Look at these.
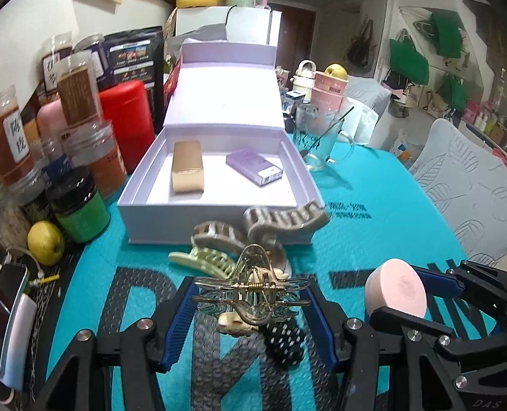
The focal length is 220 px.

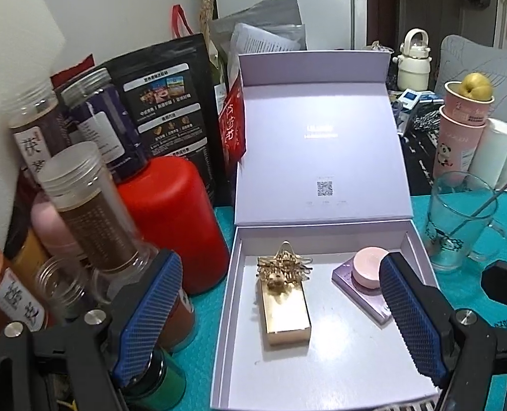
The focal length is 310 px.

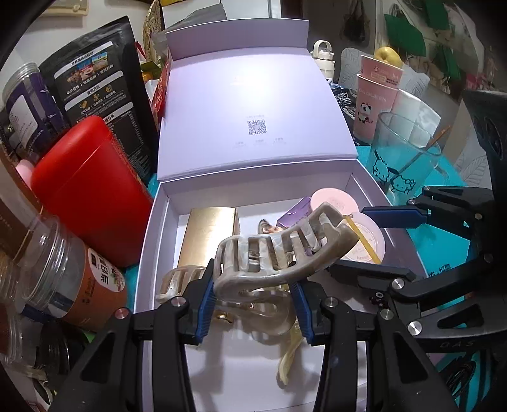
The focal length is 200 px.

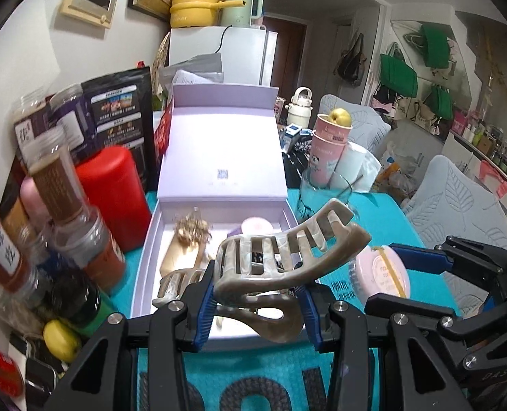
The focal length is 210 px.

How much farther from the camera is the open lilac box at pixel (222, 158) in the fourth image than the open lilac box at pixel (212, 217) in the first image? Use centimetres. 15.3
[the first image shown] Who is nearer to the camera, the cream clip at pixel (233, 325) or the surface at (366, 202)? cream clip at pixel (233, 325)
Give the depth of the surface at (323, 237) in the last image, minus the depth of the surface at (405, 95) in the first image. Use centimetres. -135.0
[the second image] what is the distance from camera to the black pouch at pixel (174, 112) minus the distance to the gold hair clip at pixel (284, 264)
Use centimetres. 5.1
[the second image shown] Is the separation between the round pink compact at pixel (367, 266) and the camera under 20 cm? Nope.
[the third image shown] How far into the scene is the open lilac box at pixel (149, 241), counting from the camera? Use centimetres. 14.7
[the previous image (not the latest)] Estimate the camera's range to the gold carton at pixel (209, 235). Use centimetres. 15.9
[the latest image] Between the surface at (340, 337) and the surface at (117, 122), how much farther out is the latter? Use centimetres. 22.8
